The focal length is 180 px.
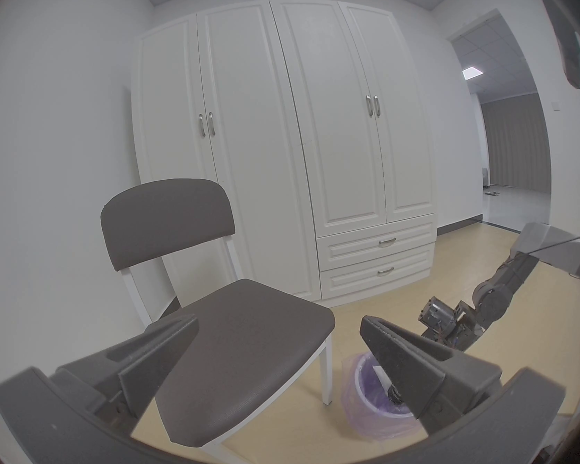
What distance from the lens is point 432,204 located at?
3.002 feet

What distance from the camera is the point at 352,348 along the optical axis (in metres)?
0.704

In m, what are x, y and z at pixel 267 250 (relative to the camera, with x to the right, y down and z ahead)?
(-0.107, 0.089, 0.858)

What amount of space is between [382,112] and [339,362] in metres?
1.181

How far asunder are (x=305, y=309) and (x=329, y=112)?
0.814 m

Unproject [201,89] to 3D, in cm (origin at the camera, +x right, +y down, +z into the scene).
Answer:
(-39.3, -65.4, 62.3)

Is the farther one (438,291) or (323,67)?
(438,291)

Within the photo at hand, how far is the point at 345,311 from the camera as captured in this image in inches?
37.51

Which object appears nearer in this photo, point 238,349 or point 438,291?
point 238,349

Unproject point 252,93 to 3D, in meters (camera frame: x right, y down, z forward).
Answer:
(-0.157, -0.618, 0.665)

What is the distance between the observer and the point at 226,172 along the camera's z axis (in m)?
0.742

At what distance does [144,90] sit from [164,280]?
45.33 inches

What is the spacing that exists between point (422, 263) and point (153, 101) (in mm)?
1771

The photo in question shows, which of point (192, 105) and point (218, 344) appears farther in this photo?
point (192, 105)

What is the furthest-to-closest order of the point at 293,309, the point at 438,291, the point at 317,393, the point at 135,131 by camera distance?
1. the point at 438,291
2. the point at 135,131
3. the point at 317,393
4. the point at 293,309

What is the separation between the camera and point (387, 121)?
0.768 meters

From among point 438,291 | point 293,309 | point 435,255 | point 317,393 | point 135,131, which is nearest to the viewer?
point 293,309

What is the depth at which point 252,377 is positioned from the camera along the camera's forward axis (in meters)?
0.242

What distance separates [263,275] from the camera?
88.9cm

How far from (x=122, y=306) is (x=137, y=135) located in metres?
0.856

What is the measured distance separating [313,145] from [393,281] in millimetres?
915

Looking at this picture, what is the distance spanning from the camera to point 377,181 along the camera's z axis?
0.841 metres

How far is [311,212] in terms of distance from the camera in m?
0.837
